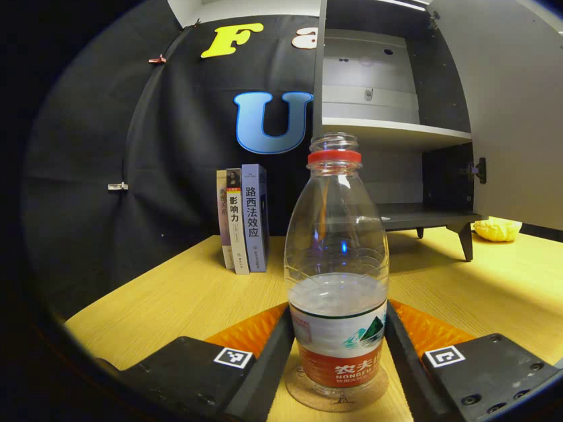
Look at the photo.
What's the range from the camera to point 273,132?
(1) 45.4 cm (2) 77.6 cm
=> (2)
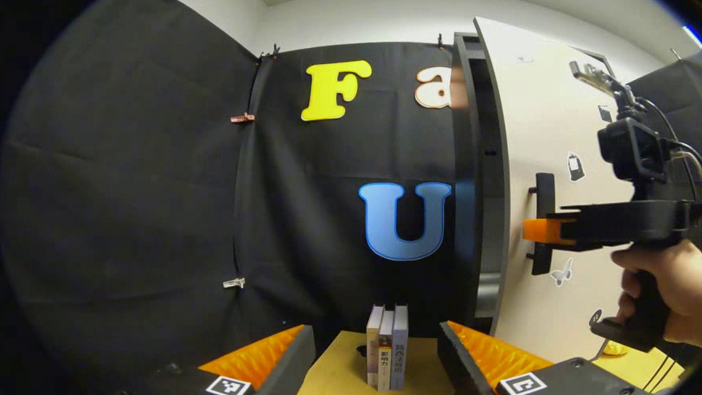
What's the range from the camera to point 372,288?
(1) 86.6 cm (2) 55.3 cm
=> (1)
